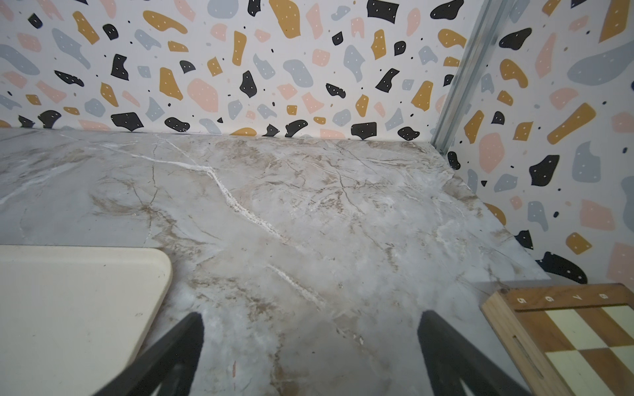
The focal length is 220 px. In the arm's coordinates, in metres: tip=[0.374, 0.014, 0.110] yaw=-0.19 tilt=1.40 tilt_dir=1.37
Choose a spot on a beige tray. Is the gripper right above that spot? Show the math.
Beige tray: pixel (82, 297)
Spot straight below the gripper: (305, 395)
Error right in the picture ~ -0.192 m
Error up in the picture ~ 0.055 m
Picture right, in the arm's axes = (cos(yaw), sin(yaw)) = (cos(-0.19), sin(-0.19)) = (0.982, -0.189)
Picture up, in the arm's axes = (-sin(yaw), cos(yaw)) = (0.189, 0.982)
Move = error right * picture right + error up * picture up = -0.192 * (0.982, -0.189) + 0.055 * (0.189, 0.982) = (-0.178, 0.090) m
New position = tip + move = (0.374, 0.014) + (-0.178, 0.090) = (0.196, 0.104) m
Distance to move = sqrt((-0.178)**2 + 0.090**2) = 0.199 m
Lined up (within 0.02 m)? 0.199 >= 0.02, so no
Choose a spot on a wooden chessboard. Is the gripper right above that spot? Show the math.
Wooden chessboard: pixel (564, 329)
Spot straight below the gripper: (305, 395)
Error right in the picture ~ 0.188 m
Error up in the picture ~ 0.032 m
Picture right, in the arm's axes = (cos(yaw), sin(yaw)) = (cos(-0.19), sin(-0.19)) = (0.982, -0.189)
Picture up, in the arm's axes = (-sin(yaw), cos(yaw)) = (0.189, 0.982)
Move = error right * picture right + error up * picture up = 0.188 * (0.982, -0.189) + 0.032 * (0.189, 0.982) = (0.191, -0.004) m
New position = tip + move = (0.374, 0.014) + (0.191, -0.004) = (0.565, 0.010) m
Distance to move = sqrt(0.191**2 + (-0.004)**2) = 0.191 m
Lined up (within 0.02 m)? 0.191 >= 0.02, so no
